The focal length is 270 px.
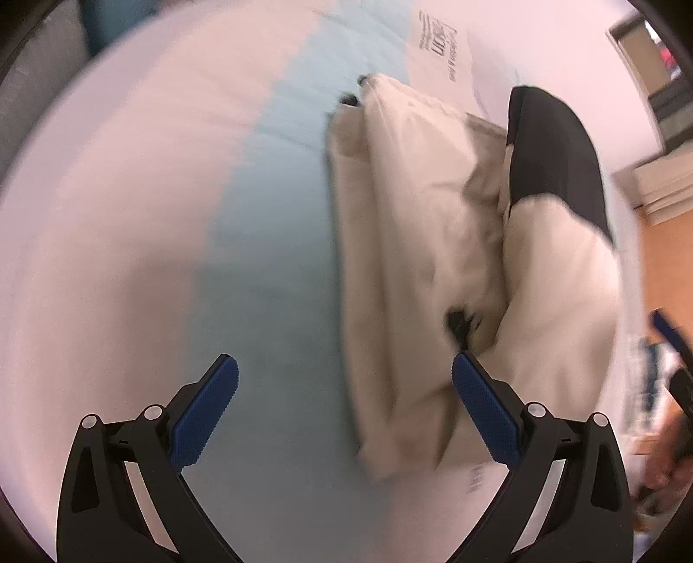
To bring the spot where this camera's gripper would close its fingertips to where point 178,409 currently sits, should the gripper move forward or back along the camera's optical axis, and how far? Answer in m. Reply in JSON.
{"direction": "back", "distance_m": 0.066}

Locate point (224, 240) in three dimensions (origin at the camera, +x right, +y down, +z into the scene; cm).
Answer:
(-6.9, -2.5, 13.9)

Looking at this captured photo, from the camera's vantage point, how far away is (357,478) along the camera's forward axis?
133mm

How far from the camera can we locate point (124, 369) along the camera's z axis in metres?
0.100

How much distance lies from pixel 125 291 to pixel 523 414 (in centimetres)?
18.8

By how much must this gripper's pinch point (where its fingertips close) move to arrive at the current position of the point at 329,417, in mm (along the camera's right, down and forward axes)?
(-9, 41, 6)

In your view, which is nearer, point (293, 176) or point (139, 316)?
point (139, 316)

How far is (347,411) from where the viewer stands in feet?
0.467

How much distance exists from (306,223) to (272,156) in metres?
0.056

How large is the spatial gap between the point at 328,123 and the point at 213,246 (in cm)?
13.2

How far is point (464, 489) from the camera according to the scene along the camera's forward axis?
0.510ft

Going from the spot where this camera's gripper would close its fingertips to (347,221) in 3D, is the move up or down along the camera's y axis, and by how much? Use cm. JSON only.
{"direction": "up", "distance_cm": 7.4}

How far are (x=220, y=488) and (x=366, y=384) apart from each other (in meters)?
0.108

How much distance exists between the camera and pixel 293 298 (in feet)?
0.478

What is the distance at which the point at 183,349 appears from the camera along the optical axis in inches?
4.59

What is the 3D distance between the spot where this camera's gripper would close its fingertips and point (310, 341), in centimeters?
2.3

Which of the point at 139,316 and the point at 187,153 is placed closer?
the point at 139,316

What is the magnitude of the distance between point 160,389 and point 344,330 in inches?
4.33

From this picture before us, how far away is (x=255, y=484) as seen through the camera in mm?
112

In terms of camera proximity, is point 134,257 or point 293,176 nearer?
point 134,257

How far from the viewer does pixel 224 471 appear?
0.108 metres

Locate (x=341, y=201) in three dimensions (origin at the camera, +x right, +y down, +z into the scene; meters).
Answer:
(-0.003, -0.054, 0.168)

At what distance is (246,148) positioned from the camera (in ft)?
0.511

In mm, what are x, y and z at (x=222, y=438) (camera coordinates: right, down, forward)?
(-66, 82, 113)
